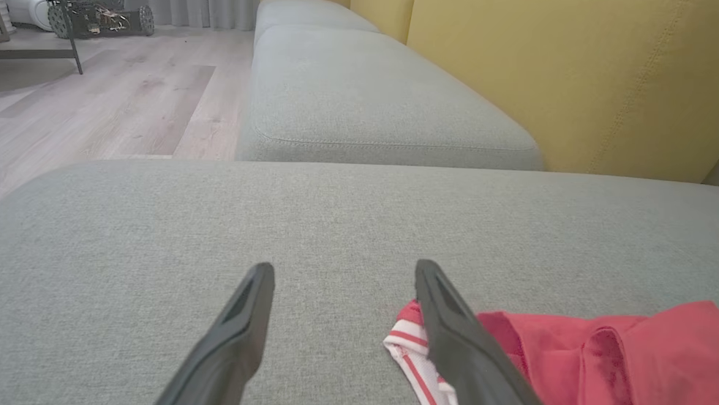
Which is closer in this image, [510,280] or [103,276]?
[103,276]

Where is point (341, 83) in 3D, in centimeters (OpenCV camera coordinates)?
(-3.7, -24.1, 75.3)

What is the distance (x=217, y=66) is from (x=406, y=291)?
2304 millimetres

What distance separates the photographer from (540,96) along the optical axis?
76.9cm

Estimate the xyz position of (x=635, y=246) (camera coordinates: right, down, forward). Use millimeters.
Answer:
(253, 40, 330)

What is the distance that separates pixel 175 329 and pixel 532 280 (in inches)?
9.98

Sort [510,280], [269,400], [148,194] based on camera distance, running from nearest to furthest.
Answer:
[269,400] < [510,280] < [148,194]

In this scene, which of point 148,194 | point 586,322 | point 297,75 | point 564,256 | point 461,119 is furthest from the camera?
point 297,75

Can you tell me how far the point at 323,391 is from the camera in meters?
0.181

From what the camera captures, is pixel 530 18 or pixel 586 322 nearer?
pixel 586 322

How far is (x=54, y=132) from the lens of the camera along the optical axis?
1211 millimetres

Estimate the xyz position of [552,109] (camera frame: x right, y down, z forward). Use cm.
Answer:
(37.9, -18.1, 73.5)

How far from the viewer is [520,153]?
0.674 m

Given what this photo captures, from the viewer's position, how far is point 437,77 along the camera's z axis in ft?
2.984

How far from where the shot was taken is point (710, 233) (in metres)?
0.377

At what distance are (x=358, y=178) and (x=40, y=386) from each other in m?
0.312

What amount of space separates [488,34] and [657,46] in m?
0.460

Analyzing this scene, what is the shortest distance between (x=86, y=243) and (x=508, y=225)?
1.169 feet

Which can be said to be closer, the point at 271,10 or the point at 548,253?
the point at 548,253

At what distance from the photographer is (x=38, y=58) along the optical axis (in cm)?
175.7

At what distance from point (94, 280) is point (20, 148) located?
1.280 metres

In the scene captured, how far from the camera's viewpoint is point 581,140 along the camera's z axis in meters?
0.677

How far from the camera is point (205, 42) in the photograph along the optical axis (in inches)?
106.95
